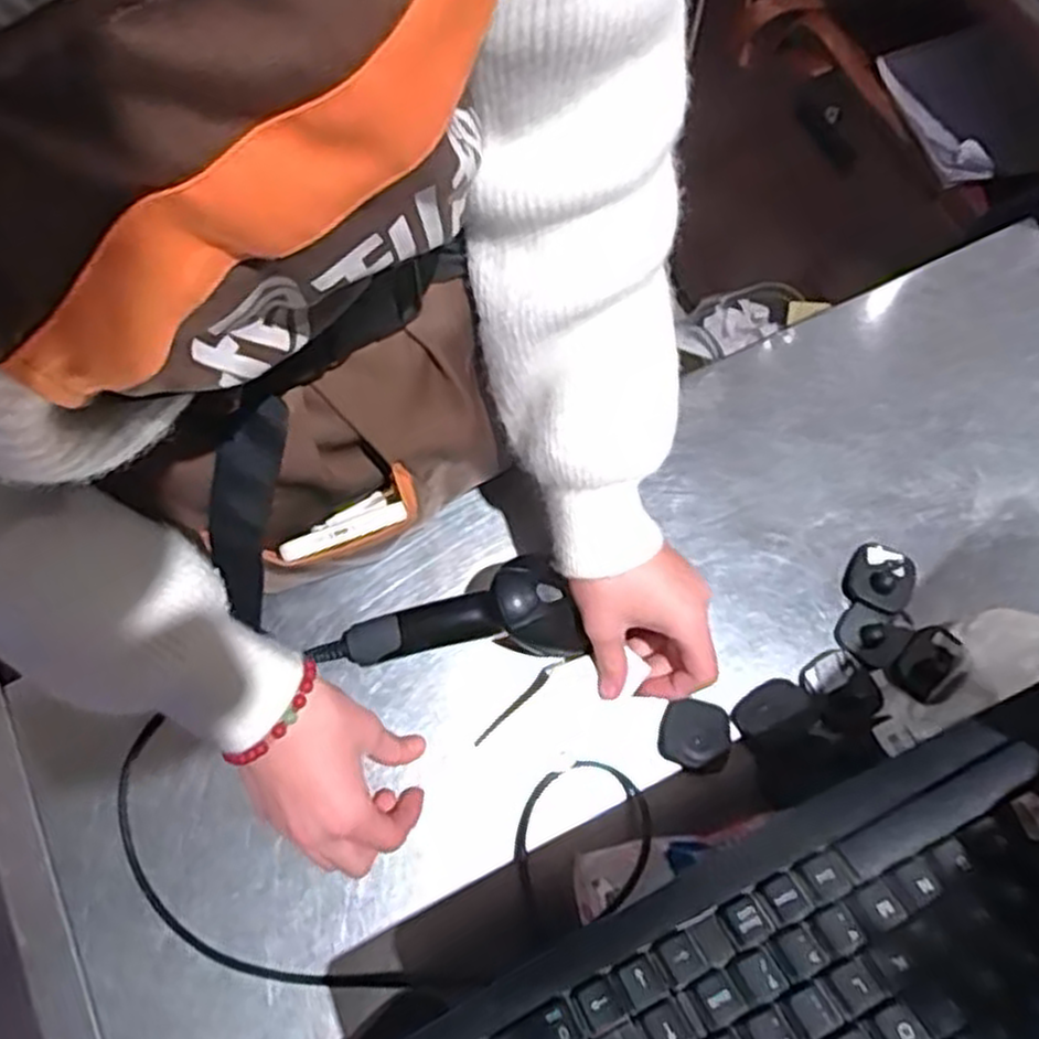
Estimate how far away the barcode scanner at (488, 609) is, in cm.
54.7
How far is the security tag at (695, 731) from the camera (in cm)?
54.0
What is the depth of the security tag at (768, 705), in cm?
54.3
